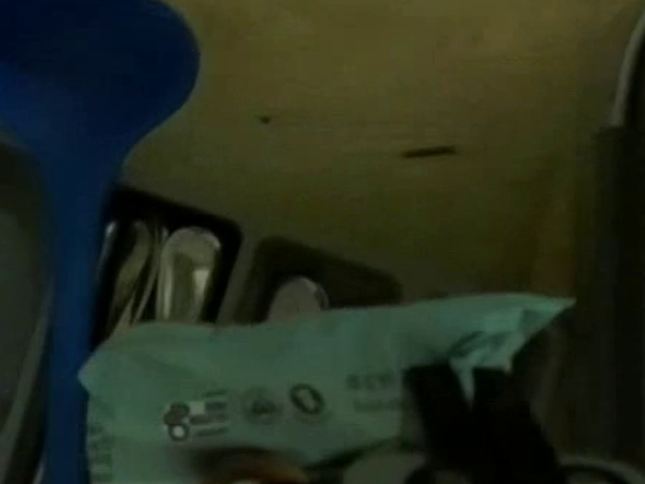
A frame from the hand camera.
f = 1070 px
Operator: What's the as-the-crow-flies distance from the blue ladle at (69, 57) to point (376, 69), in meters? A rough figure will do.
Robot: They're about 0.12 meters apart.
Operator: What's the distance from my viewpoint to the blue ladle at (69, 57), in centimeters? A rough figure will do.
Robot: Roughly 37 centimeters from the viewpoint.
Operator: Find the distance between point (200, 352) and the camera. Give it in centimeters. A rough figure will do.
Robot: Close to 17 centimeters.
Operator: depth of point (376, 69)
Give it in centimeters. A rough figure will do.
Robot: Close to 43 centimeters.
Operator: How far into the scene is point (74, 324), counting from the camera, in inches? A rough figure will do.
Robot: Close to 15 inches.
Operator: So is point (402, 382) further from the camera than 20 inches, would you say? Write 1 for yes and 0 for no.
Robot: 0
